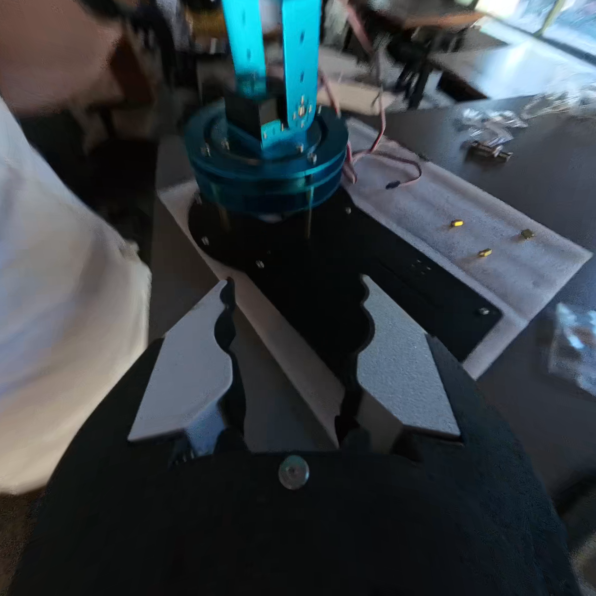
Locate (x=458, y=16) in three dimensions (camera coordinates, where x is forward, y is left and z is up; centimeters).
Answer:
(175.3, -112.6, 197.1)

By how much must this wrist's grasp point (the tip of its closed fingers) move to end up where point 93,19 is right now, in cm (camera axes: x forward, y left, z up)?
(5.4, 16.8, 21.8)

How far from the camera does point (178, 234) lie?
23.7 centimetres

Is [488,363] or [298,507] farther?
[488,363]

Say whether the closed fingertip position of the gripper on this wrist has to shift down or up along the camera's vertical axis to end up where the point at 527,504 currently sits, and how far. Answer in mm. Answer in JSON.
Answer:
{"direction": "down", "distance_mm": 53}

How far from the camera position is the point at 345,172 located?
28.2cm

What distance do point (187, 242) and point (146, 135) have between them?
2833mm

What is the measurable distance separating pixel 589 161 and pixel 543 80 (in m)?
1.84

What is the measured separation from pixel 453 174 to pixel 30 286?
406 mm

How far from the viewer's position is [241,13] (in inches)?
5.98

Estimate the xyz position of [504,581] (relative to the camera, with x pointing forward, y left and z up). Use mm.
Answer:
(38, -31, -43)

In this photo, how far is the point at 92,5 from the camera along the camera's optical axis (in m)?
0.19

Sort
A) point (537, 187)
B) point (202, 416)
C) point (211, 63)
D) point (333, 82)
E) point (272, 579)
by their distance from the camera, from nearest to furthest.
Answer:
point (272, 579)
point (202, 416)
point (537, 187)
point (333, 82)
point (211, 63)

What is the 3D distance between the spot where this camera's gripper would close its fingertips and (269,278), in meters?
0.05

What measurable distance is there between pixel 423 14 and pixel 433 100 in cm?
105.9

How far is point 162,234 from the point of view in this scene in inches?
9.35

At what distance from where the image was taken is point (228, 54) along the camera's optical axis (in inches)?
71.29

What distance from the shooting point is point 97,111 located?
4.215 feet

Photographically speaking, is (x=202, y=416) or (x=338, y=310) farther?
(x=338, y=310)

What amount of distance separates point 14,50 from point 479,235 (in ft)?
1.44

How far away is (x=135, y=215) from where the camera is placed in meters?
1.48

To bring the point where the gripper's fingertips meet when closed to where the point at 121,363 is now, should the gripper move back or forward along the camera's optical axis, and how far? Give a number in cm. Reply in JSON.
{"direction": "forward", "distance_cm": 9.2}

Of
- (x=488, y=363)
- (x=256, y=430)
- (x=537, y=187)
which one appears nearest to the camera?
(x=256, y=430)

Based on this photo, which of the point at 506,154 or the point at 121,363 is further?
the point at 506,154

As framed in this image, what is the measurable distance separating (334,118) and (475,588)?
9.47 inches

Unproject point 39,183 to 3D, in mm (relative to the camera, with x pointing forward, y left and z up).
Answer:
(202, 209, 93)

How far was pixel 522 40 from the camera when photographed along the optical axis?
2.84 metres
